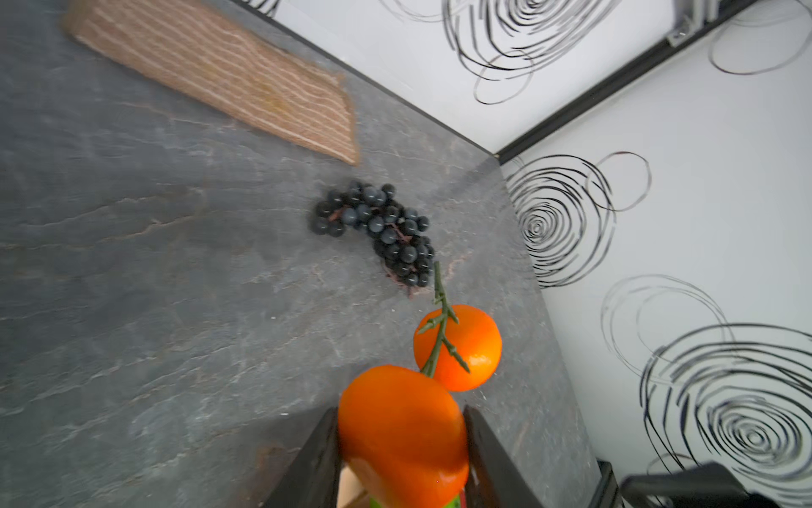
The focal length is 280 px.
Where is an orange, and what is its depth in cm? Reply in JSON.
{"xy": [401, 424], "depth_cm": 7.5}
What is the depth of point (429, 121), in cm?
55.8
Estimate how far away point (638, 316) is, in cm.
59.0
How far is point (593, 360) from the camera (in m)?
0.641
